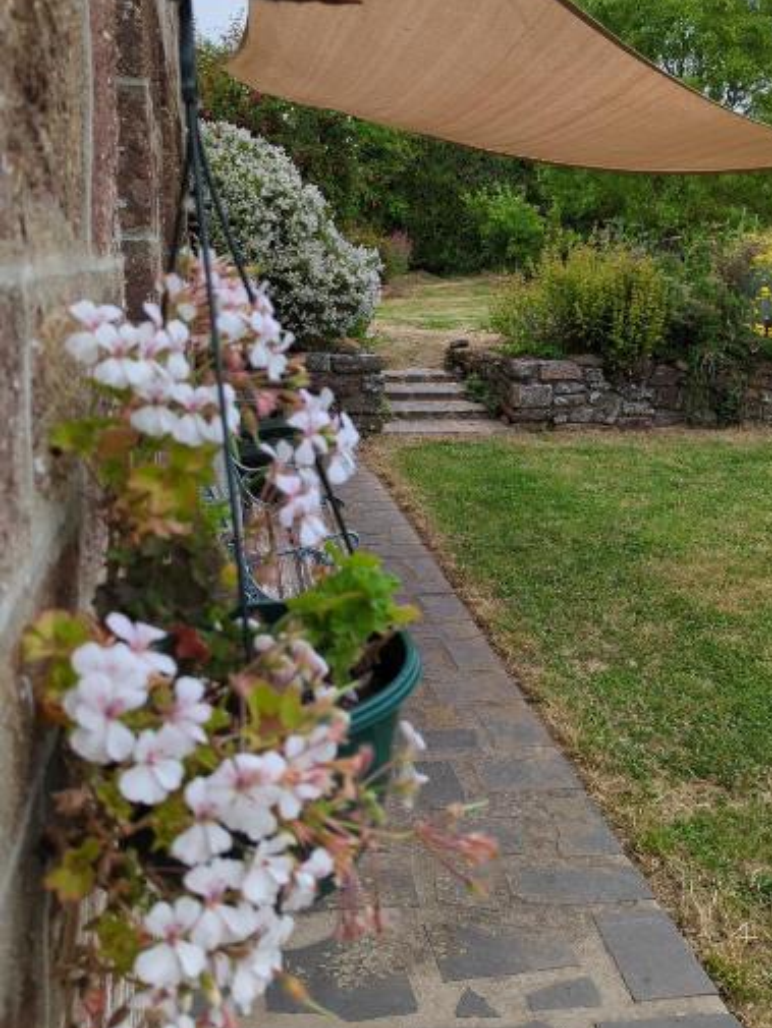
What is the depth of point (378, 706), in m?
1.005
